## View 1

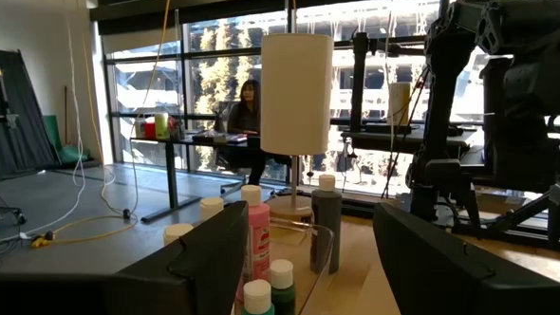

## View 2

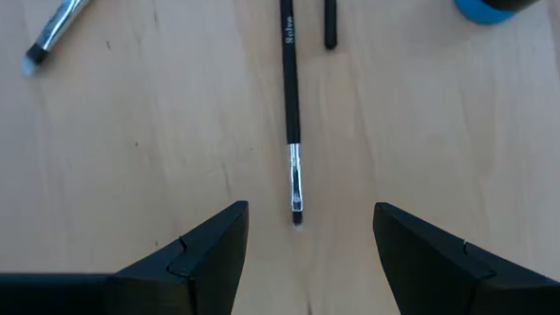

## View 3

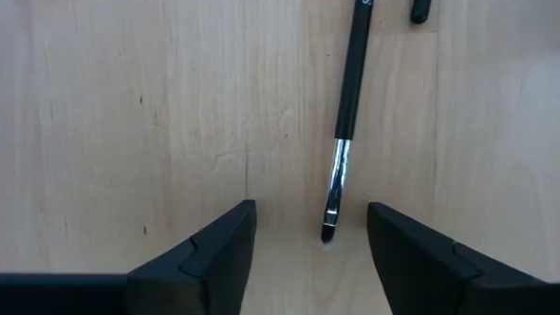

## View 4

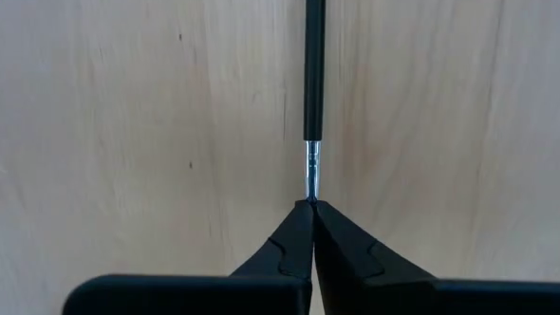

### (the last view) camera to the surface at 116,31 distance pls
0.4 feet

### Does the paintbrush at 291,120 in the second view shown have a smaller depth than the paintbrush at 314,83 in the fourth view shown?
no

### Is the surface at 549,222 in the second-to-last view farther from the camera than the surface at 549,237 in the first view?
no

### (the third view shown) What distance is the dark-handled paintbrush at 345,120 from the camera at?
0.3 feet

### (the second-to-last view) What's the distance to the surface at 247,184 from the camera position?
0.3 feet

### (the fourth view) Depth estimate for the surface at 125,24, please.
0.4 feet

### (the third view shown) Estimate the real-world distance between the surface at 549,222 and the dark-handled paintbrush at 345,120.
0.2 feet

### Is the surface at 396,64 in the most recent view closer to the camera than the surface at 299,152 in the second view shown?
yes

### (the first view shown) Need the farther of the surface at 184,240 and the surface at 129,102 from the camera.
the surface at 129,102

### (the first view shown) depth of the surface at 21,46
12.6 feet

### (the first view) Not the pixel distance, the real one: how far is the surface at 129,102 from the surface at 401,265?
16.2 feet

